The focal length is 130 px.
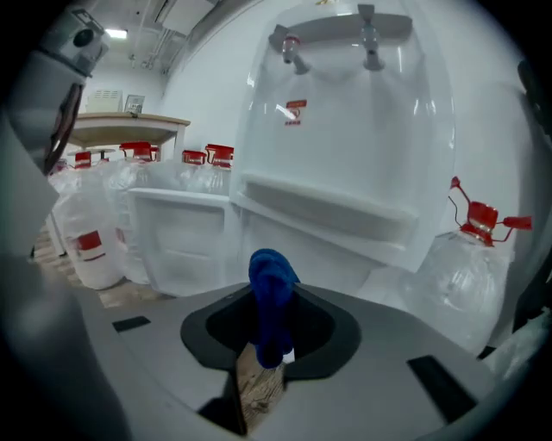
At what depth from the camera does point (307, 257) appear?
0.675 feet

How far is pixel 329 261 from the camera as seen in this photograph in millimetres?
184

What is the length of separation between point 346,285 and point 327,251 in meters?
0.06

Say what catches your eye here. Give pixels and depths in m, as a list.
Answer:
- blue cloth (272, 301): 0.084 m
- dispenser (345, 129): 0.128 m

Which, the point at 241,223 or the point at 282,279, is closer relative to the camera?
the point at 282,279

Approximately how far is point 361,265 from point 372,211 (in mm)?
108

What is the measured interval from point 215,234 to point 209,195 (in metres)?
0.10

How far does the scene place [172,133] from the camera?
64.2cm

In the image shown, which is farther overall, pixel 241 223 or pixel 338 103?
pixel 241 223

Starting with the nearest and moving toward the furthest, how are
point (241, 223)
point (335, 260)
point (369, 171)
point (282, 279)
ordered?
point (282, 279) < point (369, 171) < point (335, 260) < point (241, 223)

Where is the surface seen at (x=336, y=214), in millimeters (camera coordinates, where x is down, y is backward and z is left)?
(-4, -115, -56)

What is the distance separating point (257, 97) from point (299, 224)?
0.742ft

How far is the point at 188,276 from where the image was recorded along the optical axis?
1.112ft

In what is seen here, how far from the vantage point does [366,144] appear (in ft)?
0.39

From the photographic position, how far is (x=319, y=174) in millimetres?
159

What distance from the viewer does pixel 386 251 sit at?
0.10 meters

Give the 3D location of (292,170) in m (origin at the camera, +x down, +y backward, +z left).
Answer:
(-0.069, -0.180, -0.023)

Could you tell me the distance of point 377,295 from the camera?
142 millimetres
